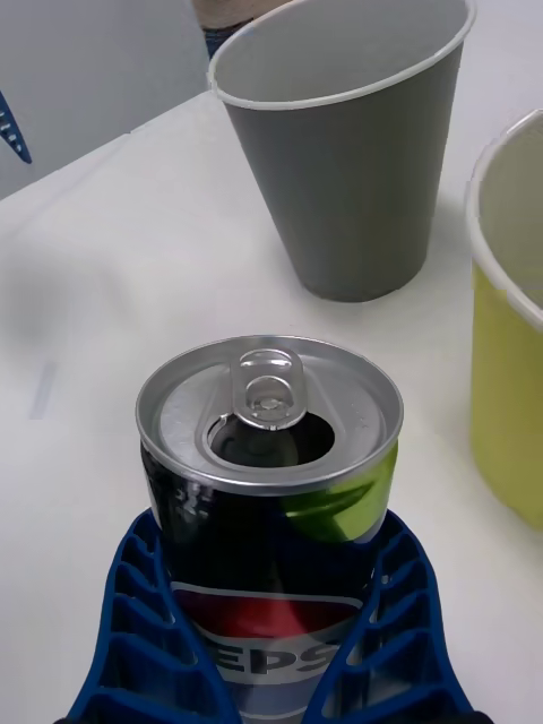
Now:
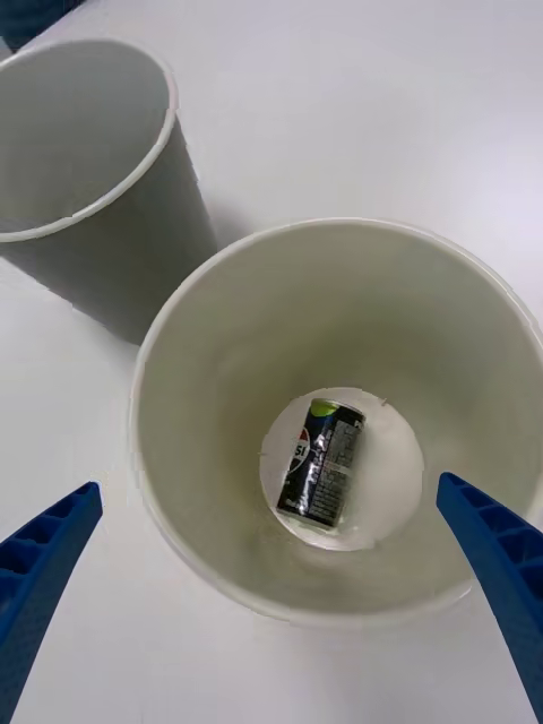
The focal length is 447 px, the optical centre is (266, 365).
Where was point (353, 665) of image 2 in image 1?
out of view
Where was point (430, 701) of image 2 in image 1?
out of view
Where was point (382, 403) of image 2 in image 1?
out of view
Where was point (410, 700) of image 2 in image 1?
out of view
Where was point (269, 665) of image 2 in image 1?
[488, 666]
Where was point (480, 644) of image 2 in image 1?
out of view
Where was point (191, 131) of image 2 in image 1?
hidden
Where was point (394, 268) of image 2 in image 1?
out of view
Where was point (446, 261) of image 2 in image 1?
out of view
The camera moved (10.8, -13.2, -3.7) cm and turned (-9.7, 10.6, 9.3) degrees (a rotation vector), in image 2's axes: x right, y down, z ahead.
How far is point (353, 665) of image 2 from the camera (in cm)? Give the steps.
Same point in image 1: out of view, so can't triangulate
Depth by eye: about 36.1 cm
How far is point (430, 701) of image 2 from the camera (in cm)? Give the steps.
Same point in image 1: out of view, so can't triangulate
Depth by eye: about 34.7 cm
